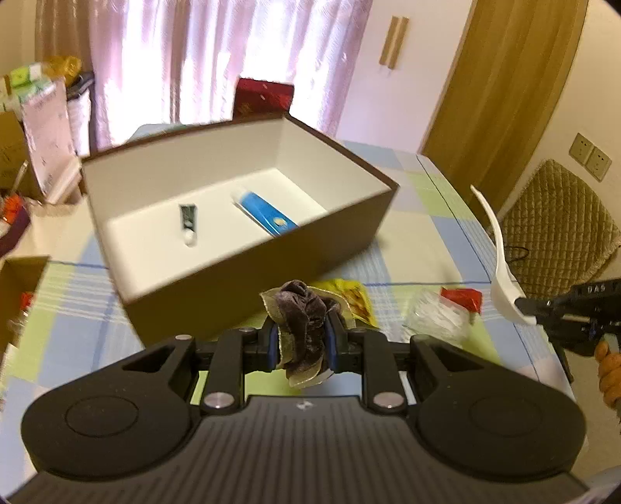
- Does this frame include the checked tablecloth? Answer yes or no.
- Yes.
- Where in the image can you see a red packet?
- 461,298
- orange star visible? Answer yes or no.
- No.
